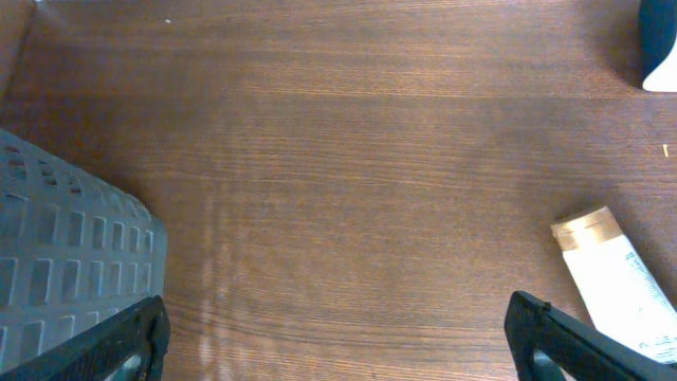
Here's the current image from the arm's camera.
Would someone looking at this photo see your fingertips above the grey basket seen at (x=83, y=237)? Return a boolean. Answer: False.
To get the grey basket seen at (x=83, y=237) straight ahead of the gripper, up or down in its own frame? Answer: Down.
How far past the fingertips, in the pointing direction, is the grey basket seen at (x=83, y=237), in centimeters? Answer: 13.3 cm.
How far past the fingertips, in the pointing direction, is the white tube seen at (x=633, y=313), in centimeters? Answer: 14.2 cm.
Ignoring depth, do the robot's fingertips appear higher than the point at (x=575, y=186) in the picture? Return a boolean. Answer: False.
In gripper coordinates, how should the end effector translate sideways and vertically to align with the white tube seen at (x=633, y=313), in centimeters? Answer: Right by 24.8 cm, then down by 14.6 cm.
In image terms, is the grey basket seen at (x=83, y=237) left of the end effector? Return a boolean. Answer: True
